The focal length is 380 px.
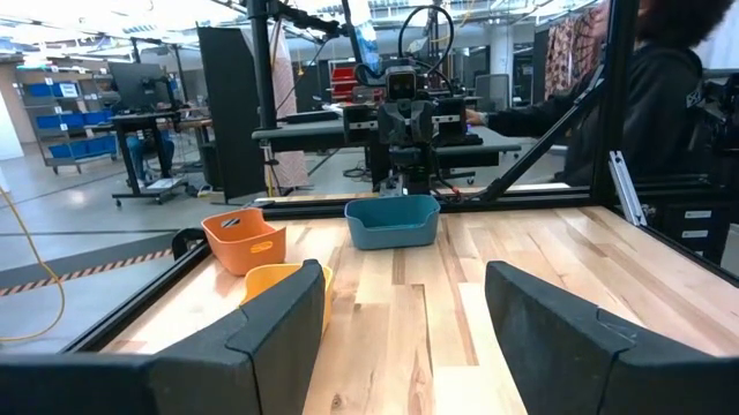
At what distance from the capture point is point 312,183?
13.846ft

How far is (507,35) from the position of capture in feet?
16.064

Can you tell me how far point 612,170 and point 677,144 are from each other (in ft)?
0.698

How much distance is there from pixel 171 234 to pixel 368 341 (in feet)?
10.839

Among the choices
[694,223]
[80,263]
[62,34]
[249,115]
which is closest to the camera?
[694,223]

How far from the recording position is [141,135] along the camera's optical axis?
168.91 inches

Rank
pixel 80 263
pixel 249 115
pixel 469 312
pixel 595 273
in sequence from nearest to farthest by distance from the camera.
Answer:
pixel 469 312 < pixel 595 273 < pixel 80 263 < pixel 249 115

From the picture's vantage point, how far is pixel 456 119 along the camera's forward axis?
57.4 cm

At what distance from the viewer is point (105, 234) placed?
3.324 metres

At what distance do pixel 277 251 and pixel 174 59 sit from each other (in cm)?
543.9

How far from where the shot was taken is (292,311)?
0.250 feet

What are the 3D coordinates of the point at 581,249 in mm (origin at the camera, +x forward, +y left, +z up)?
(555, -311, -57)

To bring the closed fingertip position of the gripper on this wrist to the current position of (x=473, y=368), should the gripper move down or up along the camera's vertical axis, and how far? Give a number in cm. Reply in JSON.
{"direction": "down", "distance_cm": 12.6}

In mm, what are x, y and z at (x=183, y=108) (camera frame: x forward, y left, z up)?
(4203, 2146, 1157)

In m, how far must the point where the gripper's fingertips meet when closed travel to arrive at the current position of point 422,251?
0.484

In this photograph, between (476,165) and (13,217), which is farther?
(13,217)

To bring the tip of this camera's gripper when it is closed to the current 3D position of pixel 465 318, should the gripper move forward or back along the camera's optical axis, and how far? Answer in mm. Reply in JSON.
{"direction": "forward", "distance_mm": 305}

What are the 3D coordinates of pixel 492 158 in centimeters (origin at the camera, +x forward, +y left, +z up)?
(107.9, -34.5, 15.2)

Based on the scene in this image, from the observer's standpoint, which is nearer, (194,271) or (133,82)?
(194,271)

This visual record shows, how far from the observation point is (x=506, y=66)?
5026mm

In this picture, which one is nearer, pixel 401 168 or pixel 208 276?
pixel 208 276

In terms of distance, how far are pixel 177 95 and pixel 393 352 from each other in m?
5.325

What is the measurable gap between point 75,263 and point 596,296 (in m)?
3.425

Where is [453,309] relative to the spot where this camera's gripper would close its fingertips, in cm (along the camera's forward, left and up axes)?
(32.4, -8.3, -9.5)

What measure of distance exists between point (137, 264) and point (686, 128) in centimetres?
308.7

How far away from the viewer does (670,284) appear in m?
0.446

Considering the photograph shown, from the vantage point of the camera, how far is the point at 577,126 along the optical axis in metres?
0.784
